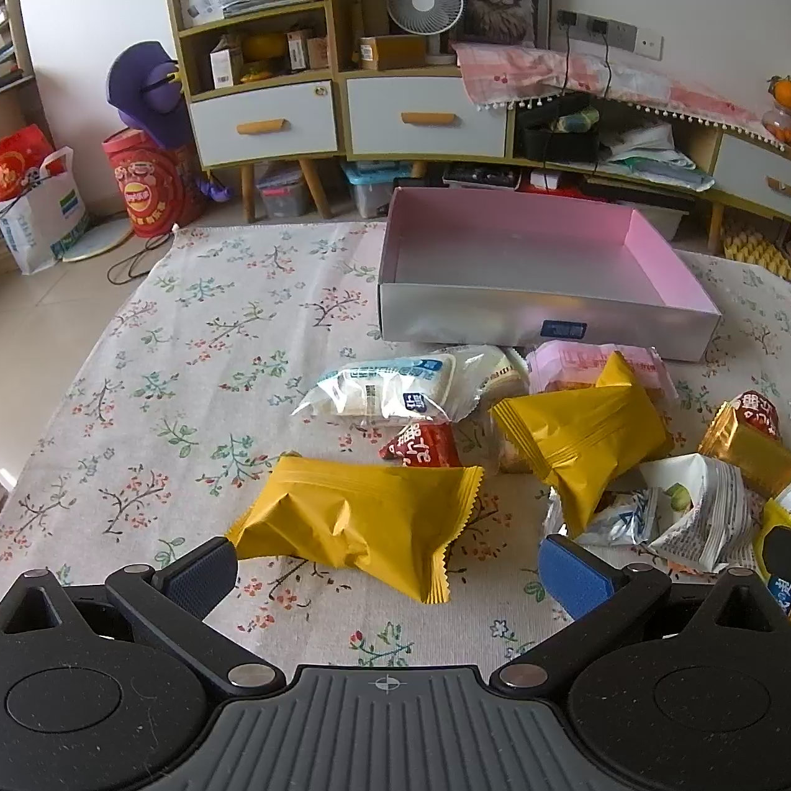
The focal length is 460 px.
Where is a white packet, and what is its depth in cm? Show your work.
Pixel: (441, 385)
Edges: (396, 358), (406, 423)
Size in the image = sqrt((406 - 396)^2 + (423 - 358)^2) = 66 px
Actual size: about 3.6 cm
Distance from the camera = focal length * actual size / size in the image = 460 * 3.6 / 66 = 25.1 cm
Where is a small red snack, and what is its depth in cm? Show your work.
Pixel: (420, 444)
Edges: (385, 444), (455, 444)
Size in the image = 455 - 385 = 70 px
Actual size: about 3.6 cm
Distance from the camera = focal length * actual size / size in the image = 460 * 3.6 / 70 = 23.7 cm
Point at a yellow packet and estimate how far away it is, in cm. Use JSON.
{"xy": [389, 522], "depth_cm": 19.0}
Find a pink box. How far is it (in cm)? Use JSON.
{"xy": [475, 267], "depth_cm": 38.2}
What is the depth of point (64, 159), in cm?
101.4
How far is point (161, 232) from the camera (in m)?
1.17
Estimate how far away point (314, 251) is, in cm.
42.1
